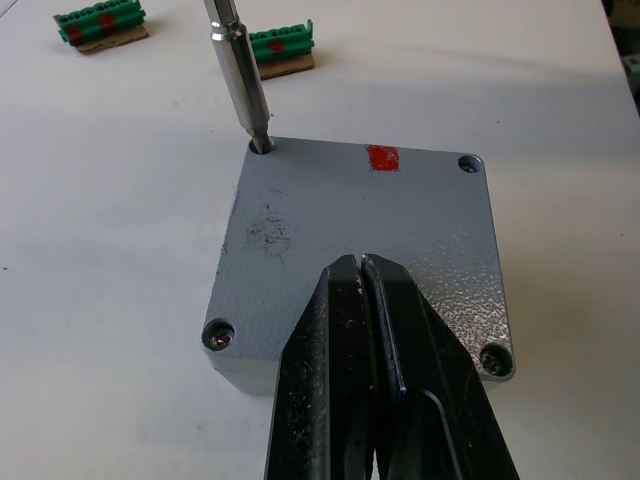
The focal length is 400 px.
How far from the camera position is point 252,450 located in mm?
132

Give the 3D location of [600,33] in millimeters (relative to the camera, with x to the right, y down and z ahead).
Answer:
(189, -139, 262)

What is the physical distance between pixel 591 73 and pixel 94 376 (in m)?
0.310

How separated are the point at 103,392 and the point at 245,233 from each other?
86 mm

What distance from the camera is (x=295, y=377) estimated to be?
6.2 cm

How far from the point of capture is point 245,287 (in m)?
0.101

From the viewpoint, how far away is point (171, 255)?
16.7cm

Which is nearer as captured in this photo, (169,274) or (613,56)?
(169,274)

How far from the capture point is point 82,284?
15.9 cm

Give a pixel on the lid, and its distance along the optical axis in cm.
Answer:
(301, 230), 11.0 cm

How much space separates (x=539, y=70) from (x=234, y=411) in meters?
0.255

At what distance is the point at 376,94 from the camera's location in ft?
0.728

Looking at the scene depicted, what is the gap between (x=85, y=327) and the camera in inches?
5.90

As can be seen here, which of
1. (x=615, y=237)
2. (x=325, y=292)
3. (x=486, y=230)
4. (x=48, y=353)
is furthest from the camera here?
(x=615, y=237)

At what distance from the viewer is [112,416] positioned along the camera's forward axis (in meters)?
0.135

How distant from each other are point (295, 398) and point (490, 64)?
0.815 feet

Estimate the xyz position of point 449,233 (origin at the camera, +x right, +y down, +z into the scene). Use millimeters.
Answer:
(37, -2, 111)

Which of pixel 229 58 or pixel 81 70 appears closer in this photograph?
pixel 229 58
